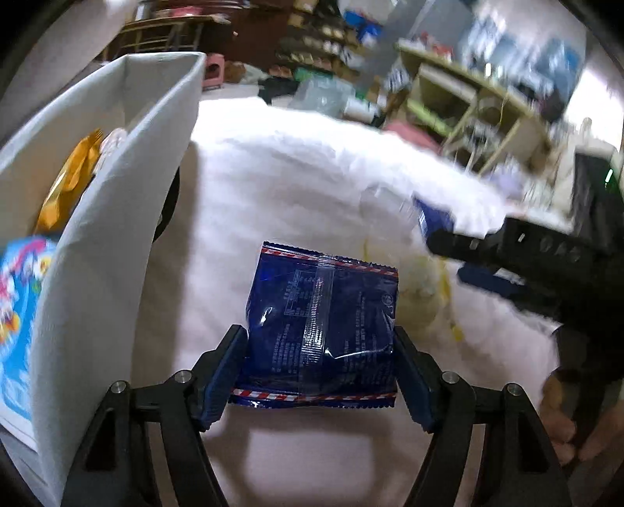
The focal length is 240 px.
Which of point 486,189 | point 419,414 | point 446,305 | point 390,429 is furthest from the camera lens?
point 486,189

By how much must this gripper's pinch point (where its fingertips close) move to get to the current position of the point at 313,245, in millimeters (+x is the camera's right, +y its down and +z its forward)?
(-1, -52, 66)

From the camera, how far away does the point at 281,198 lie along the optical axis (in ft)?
0.700

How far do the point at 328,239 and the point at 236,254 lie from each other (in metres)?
0.080

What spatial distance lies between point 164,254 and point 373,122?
1427mm

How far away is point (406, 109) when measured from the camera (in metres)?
1.084

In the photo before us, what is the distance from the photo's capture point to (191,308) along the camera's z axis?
0.443 feet

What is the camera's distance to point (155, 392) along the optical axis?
6.1cm

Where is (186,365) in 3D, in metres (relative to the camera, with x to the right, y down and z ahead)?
(-0.074, 0.056, 0.116)

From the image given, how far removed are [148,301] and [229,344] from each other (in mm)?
80

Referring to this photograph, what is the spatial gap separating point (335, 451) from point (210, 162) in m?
0.261

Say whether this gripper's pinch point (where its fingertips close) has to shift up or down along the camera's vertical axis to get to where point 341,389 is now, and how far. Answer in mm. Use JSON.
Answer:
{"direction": "down", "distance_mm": 21}

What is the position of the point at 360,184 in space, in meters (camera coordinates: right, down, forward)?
(0.054, -0.099, 0.274)

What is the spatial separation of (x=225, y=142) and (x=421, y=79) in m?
1.371

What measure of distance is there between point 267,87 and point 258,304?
181.6 cm

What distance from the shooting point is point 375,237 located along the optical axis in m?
0.231

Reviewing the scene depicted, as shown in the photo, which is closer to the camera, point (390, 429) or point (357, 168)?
point (390, 429)

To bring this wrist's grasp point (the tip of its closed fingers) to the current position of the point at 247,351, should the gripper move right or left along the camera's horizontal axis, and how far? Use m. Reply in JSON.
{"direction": "left", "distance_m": 0.030}

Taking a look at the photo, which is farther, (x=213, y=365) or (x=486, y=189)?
(x=486, y=189)

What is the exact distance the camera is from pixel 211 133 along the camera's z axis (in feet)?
0.766

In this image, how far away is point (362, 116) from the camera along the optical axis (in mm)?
1162

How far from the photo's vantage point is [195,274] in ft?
0.485

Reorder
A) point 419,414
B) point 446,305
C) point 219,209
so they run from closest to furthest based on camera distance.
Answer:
1. point 419,414
2. point 219,209
3. point 446,305

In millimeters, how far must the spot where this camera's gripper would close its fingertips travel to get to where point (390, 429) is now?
90

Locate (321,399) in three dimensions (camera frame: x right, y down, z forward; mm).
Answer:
(3, 60, 98)

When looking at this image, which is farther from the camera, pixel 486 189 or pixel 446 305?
pixel 486 189

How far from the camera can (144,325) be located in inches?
4.61
